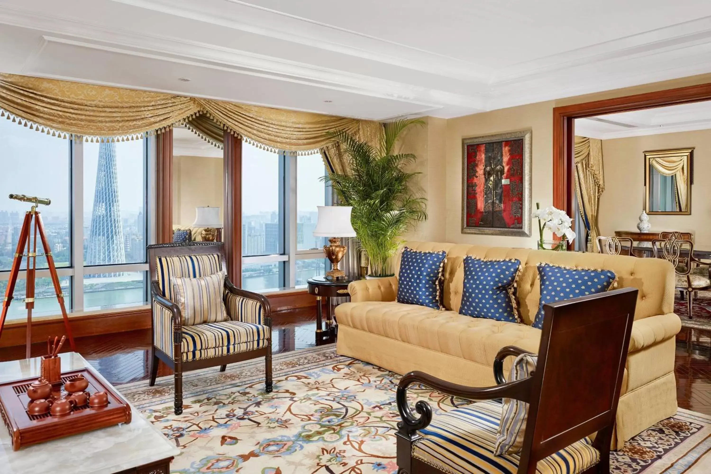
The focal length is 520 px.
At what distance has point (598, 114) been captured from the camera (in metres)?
5.22

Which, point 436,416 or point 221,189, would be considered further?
point 221,189

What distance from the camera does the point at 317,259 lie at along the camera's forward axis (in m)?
7.33

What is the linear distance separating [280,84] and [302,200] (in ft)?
8.31

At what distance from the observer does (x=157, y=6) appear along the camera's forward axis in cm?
335

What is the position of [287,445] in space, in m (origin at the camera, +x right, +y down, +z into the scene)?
(-0.37, 1.12, 2.77)

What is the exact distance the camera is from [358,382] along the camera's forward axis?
3797 mm

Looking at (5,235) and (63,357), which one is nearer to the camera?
(63,357)

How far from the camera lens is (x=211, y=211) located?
6.28 metres

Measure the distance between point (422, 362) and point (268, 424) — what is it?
1.23m

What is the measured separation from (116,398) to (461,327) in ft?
7.18

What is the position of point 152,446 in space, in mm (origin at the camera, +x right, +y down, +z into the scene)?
(-743, 765, 1886)

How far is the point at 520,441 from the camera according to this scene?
160 cm

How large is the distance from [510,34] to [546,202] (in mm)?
2018

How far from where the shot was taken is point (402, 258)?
4.48 meters

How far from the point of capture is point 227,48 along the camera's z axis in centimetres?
406

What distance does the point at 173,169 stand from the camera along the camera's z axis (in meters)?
5.87

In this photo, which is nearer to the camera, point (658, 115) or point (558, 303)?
point (558, 303)

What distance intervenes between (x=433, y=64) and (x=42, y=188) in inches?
162

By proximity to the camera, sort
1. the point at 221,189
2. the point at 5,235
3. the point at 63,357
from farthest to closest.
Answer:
the point at 221,189 > the point at 5,235 > the point at 63,357

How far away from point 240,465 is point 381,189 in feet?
13.6

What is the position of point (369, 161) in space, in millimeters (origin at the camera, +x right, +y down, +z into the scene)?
(166, -927, 6301)

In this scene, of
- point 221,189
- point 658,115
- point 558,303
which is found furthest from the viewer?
point 658,115
